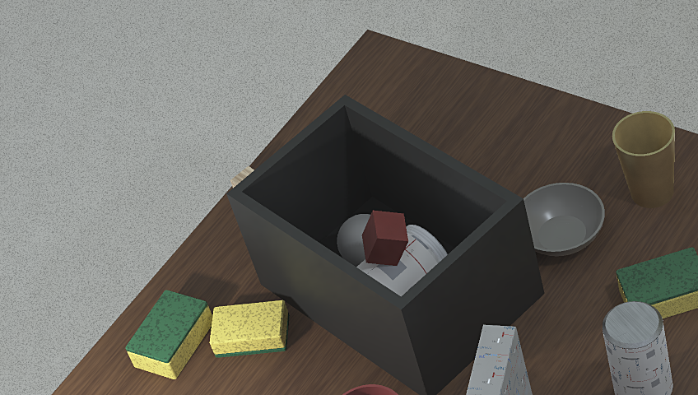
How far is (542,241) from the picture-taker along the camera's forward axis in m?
2.424

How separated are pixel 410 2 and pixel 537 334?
1584mm

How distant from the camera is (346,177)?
8.146 feet

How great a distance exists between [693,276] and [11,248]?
1.648 meters

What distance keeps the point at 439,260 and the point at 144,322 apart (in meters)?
0.371

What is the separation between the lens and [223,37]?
386.9cm

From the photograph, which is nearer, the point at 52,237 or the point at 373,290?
the point at 373,290

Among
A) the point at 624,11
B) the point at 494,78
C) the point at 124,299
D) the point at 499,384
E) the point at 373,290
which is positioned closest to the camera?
the point at 499,384

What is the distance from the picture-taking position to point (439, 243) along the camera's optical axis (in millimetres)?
2364

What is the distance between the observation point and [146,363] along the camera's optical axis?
2406 mm

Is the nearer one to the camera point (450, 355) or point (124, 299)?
point (450, 355)

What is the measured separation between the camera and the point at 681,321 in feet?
7.550

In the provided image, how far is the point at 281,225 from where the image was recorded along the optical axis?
7.559 feet

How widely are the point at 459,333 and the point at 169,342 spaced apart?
363mm

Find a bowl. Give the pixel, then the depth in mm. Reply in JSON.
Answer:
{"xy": [563, 218], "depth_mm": 2442}

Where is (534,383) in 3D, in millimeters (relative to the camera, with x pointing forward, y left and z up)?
(2285, -214, -215)

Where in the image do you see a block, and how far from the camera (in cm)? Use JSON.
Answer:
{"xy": [384, 238], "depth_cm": 230.0}

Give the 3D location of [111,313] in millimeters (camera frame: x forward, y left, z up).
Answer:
(3438, 412, -201)

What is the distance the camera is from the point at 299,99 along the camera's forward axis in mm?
3704
